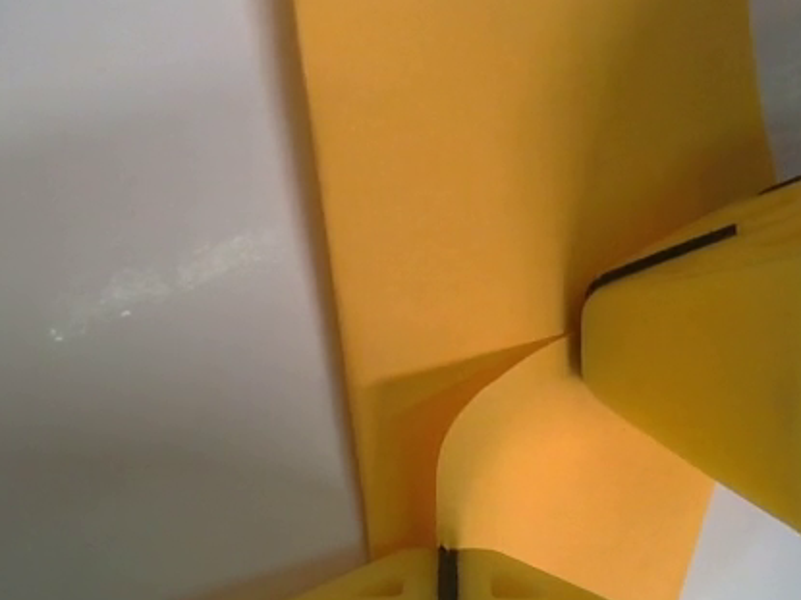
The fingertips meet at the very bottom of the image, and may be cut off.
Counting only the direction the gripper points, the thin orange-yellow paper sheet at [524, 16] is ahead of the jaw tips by 44 millimetres.
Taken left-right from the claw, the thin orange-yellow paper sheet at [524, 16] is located 10 millimetres to the right.
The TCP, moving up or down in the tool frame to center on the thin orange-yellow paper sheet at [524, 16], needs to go 62 millimetres up.
